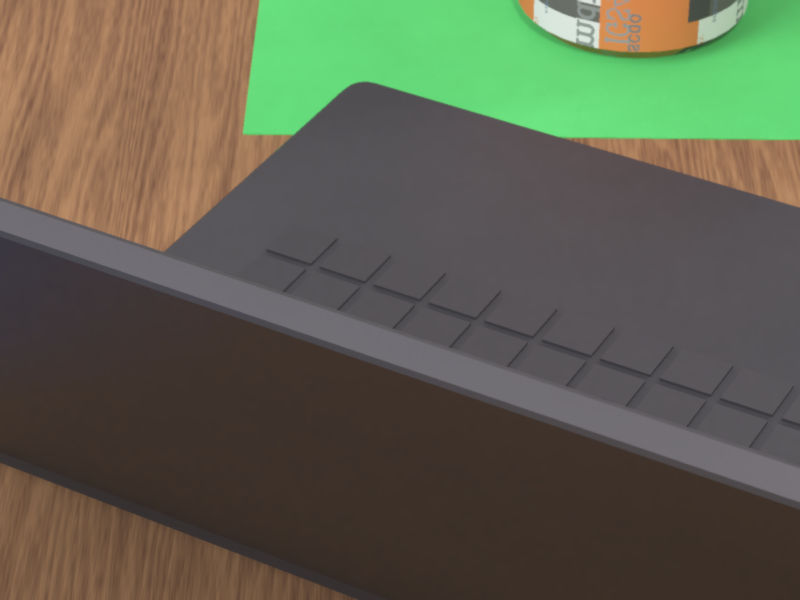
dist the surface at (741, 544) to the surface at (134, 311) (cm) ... 13.5
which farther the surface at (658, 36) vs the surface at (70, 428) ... surface at (658, 36)
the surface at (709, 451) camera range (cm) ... 48.9
